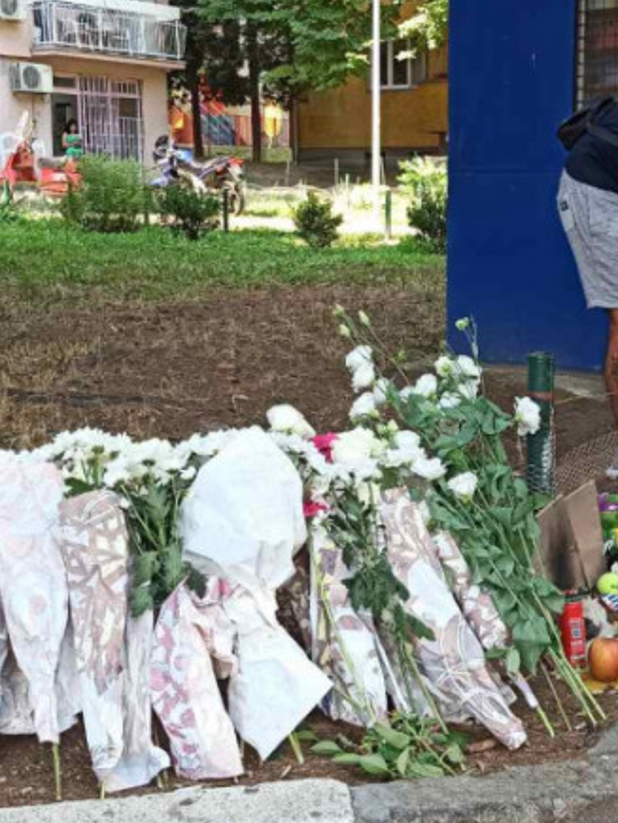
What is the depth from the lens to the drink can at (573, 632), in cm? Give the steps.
Opposite edges: (571, 600), (578, 666)
Real span parallel to the image plane ≈ 18.3 cm
Span in the image = √((578 − 571)² + (666 − 600)²) = 66 px
Focal length ≈ 1300 px
Distance = focal length × real span ÷ span in the image = 1300 × 18.3 ÷ 66 = 360.5 cm
